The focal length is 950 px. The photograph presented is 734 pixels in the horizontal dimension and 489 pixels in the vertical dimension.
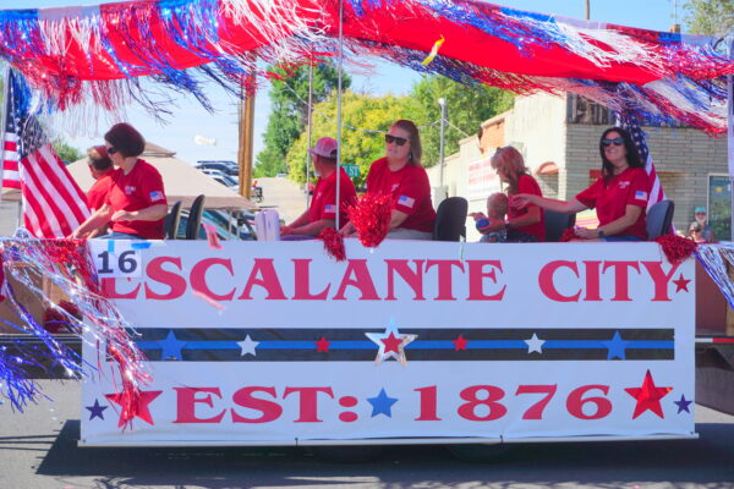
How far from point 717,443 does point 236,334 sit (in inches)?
149

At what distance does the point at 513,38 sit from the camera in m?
5.66

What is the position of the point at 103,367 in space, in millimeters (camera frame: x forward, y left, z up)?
(5344, 1485, -693)

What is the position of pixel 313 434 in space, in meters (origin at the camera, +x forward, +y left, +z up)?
(5.54, 0.31, -1.11)

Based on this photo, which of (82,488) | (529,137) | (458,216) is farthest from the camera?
(529,137)

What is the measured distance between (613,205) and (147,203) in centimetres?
299

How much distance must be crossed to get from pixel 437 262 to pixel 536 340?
2.47 ft

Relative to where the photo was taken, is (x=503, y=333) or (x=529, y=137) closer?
(x=503, y=333)

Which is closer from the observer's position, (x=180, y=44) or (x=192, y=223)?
(x=180, y=44)

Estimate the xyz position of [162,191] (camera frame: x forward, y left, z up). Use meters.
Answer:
(6.01, 1.30, 0.34)

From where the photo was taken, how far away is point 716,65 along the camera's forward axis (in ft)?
19.2

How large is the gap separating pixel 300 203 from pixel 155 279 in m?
36.3

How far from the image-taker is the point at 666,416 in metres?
5.74

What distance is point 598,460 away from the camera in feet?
20.4

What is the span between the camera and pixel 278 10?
532cm

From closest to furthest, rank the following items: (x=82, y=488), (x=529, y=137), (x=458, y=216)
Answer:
(x=82, y=488) → (x=458, y=216) → (x=529, y=137)

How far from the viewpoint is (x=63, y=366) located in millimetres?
5457

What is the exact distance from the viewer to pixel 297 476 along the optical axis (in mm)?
5609

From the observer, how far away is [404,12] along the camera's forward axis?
542 centimetres

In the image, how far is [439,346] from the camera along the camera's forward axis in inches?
218

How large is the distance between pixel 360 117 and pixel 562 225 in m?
15.5

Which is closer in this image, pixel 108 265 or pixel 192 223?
pixel 108 265

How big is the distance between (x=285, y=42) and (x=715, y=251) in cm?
287
